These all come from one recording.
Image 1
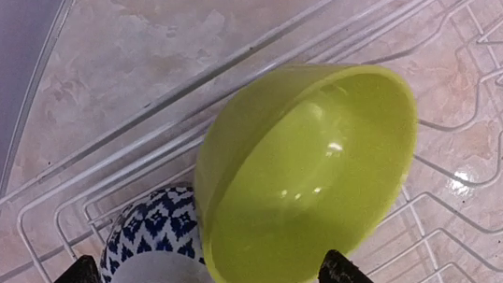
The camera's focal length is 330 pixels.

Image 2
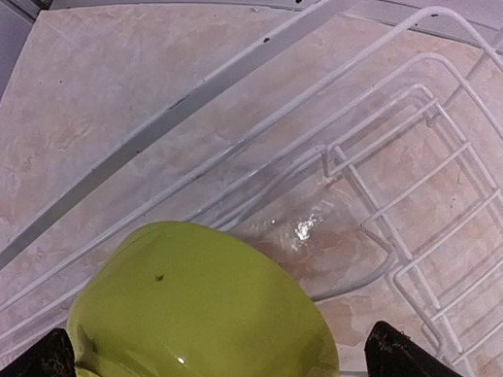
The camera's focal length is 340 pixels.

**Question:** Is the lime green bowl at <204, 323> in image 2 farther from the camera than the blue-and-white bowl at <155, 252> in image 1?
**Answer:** No.

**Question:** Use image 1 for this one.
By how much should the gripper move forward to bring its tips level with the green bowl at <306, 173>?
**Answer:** 66mm.

